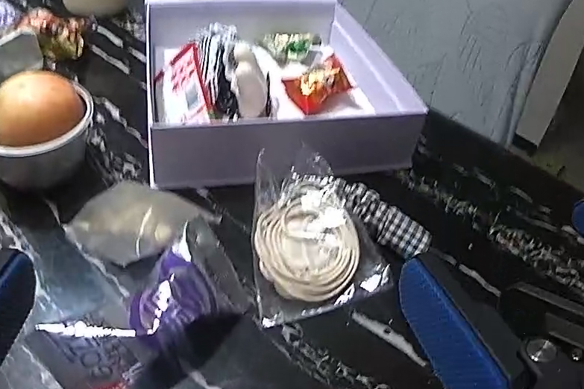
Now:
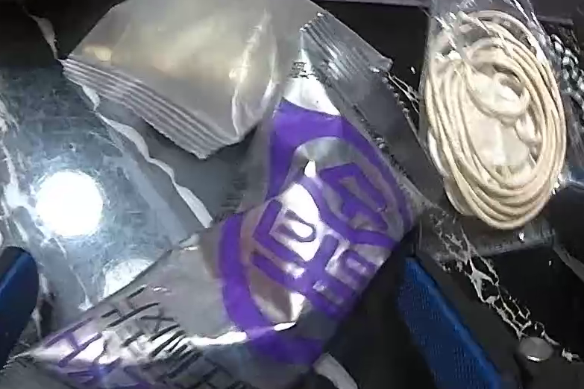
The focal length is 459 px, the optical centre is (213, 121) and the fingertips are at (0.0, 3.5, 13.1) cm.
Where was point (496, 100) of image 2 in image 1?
[303, 232]
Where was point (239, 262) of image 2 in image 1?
[138, 308]
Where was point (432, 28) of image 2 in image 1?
[261, 200]
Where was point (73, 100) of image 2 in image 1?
[68, 245]
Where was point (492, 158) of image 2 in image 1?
[300, 264]
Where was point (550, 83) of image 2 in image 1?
[344, 218]
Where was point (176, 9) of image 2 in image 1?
[121, 202]
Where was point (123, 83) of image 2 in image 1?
[95, 240]
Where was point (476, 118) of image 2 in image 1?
[288, 244]
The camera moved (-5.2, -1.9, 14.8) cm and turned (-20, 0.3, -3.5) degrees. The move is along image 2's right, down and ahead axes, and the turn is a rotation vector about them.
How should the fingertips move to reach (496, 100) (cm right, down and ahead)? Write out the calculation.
Match in image 1: (303, 232)
Lens distortion: too large to triangulate
Depth by eye ~ 14.7 cm
Right of the camera ~ 10.5 cm
Down from the camera ~ -0.8 cm
From the fingertips = (right, down, depth) - fingertips = (10.5, -0.8, 14.7) - (0.0, 3.5, 13.1) = (10.5, -4.3, 1.6) cm
Between the fingers? no
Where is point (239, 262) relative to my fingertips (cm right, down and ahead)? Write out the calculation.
Match in image 1: (138, 308)
Lens distortion: too large to triangulate
Depth by eye ~ 9.3 cm
Right of the camera = (x - centre x) * depth / focal length = (239 - 213) * 9.3 / 459 = 0.5 cm
Down from the camera = (y - centre y) * depth / focal length = (262 - 121) * 9.3 / 459 = 2.9 cm
From the fingertips = (right, down, depth) - fingertips = (0.5, 2.9, 9.3) - (0.0, 3.5, 13.1) = (0.5, -0.6, -3.8) cm
Between the fingers? maybe
